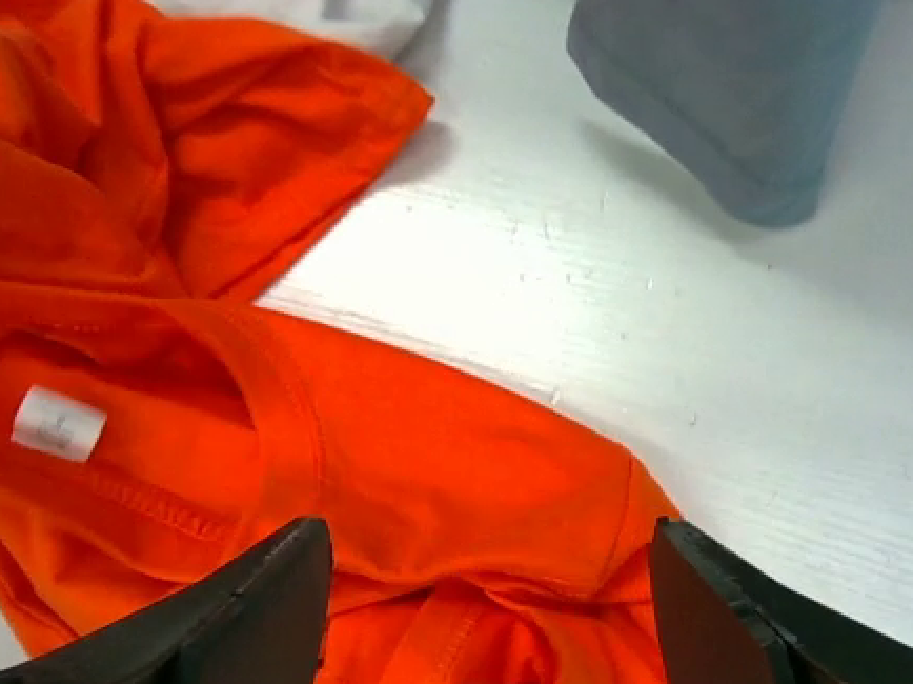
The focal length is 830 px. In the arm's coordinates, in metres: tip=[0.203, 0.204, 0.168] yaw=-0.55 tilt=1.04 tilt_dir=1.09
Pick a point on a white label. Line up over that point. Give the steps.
White label: at (57, 426)
Where the gripper would land: (537, 554)
Error right in the picture ≈ -0.157 m
Error up in the picture ≈ 0.042 m
Picture right, in the arm's axes = (cos(yaw), sin(yaw)) = (cos(-0.55), sin(-0.55)) = (0.853, -0.523)
Picture up, in the arm's axes = (-sin(yaw), cos(yaw)) = (0.523, 0.853)
Move = error right * picture right + error up * picture up = -0.157 * (0.853, -0.523) + 0.042 * (0.523, 0.853) = (-0.112, 0.118) m
Goal = tip + move = (0.203, 0.204) + (-0.112, 0.118) = (0.091, 0.322) m
Length of the move = sqrt((-0.112)^2 + 0.118^2) = 0.163 m
Lined up before the move (within 0.02 m)? 0.163 >= 0.02, so no
